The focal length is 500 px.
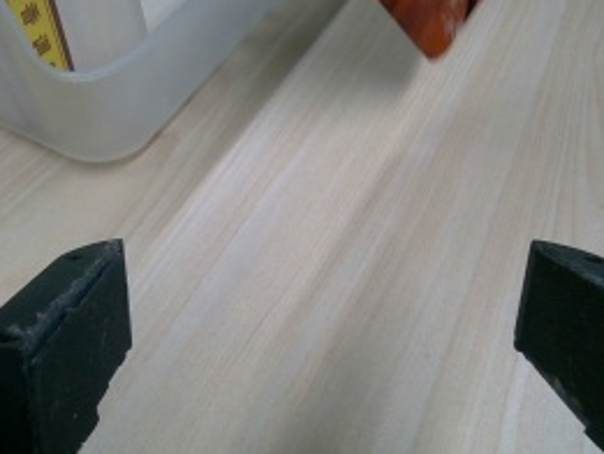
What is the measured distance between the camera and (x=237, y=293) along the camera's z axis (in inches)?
6.73

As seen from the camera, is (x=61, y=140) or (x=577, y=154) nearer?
(x=61, y=140)

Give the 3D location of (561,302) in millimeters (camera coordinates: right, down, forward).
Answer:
(38, 11, 75)

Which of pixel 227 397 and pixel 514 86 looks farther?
pixel 514 86

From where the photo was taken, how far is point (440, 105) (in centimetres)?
23.3

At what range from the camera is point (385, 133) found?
220mm

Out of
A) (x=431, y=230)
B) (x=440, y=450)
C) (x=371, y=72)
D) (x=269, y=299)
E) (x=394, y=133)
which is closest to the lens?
(x=440, y=450)

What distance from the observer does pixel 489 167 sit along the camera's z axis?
214 mm

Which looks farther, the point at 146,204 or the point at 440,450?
the point at 146,204

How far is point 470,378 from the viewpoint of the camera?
161 mm

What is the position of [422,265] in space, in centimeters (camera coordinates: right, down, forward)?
(4.3, 1.4, 18.3)

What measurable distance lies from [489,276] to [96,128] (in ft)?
0.484

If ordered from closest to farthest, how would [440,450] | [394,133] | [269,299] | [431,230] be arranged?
[440,450] < [269,299] < [431,230] < [394,133]

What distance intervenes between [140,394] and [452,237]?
12.3cm

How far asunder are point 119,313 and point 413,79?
0.648 ft

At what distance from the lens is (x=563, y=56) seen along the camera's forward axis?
0.860 ft

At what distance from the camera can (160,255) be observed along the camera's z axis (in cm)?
17.6

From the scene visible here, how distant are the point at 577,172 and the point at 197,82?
16.5cm

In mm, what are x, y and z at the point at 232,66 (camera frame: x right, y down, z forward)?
(-33, -76, 237)

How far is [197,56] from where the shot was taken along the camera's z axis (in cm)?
20.3

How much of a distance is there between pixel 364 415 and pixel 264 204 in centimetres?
8.4

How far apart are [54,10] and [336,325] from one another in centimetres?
14.5

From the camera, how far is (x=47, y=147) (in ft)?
0.612
